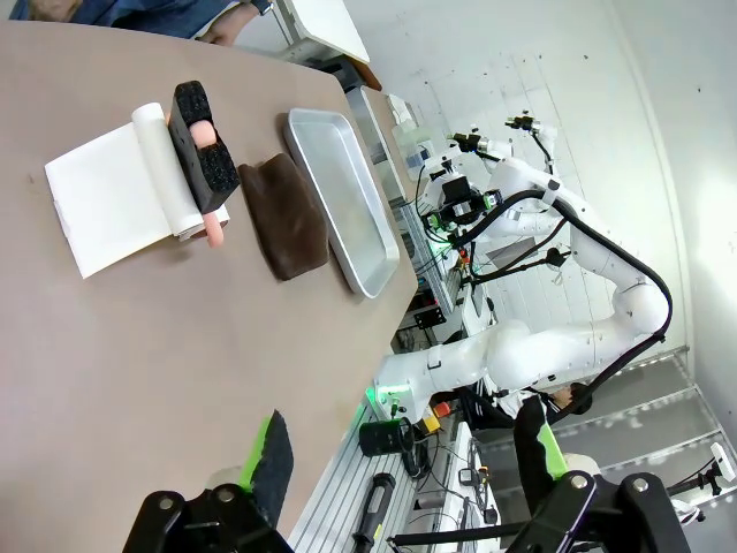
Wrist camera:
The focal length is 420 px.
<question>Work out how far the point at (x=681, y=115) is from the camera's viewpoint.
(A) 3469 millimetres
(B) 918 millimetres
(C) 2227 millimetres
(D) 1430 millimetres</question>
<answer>(C) 2227 millimetres</answer>
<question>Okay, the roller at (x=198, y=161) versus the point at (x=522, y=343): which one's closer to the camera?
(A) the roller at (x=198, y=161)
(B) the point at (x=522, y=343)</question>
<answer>(A) the roller at (x=198, y=161)</answer>
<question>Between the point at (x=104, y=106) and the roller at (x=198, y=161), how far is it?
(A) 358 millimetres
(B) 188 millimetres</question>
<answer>(B) 188 millimetres</answer>
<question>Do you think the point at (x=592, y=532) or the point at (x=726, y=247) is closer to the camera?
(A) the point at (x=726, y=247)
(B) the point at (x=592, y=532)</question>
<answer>(B) the point at (x=592, y=532)</answer>
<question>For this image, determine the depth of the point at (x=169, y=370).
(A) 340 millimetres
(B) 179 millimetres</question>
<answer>(A) 340 millimetres</answer>
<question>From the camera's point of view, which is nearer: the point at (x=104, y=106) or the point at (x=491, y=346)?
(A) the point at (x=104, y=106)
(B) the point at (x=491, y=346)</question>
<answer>(A) the point at (x=104, y=106)</answer>
